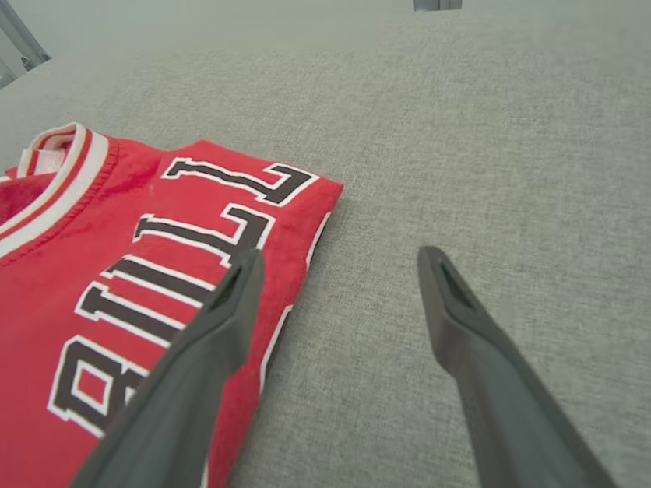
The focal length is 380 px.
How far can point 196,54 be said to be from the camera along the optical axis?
355mm

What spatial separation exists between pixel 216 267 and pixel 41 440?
0.078 metres

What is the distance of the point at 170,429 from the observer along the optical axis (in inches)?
2.52

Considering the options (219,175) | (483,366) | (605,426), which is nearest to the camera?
(483,366)

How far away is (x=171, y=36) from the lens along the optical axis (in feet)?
1.389

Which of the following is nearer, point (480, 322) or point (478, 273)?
point (480, 322)

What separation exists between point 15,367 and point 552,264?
20.3cm

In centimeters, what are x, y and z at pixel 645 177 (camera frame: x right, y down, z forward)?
(13.5, -2.8, 15.8)

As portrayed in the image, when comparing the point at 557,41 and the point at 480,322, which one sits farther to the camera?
the point at 557,41

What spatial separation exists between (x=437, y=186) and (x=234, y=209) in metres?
0.093

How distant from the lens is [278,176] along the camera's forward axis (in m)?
0.169

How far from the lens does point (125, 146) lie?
216 mm

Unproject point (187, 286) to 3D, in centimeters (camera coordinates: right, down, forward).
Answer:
(-4.9, 1.5, 13.8)

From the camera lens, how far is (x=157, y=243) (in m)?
0.150

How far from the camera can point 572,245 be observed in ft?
0.484

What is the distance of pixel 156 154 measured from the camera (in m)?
0.212

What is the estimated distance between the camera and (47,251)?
17.7cm

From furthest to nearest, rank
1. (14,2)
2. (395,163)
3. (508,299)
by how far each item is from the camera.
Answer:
(14,2)
(395,163)
(508,299)

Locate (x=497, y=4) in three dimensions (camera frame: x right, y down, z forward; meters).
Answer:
(0.250, -0.349, 0.539)

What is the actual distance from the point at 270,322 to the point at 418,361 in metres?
0.055

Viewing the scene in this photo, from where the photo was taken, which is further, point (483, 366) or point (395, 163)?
point (395, 163)

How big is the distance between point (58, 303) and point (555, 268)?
0.190m

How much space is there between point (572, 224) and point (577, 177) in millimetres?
27
